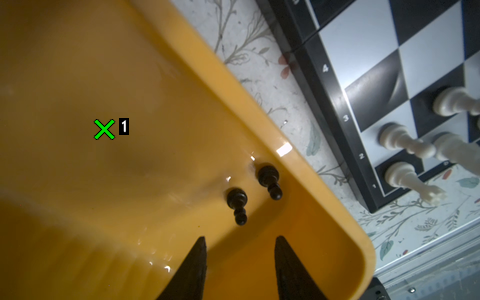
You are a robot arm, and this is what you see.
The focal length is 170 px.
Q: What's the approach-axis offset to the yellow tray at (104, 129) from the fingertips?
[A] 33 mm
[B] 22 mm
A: A
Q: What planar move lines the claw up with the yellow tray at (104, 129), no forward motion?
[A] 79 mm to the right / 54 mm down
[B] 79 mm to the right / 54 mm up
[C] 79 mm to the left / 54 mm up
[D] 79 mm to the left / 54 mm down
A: C
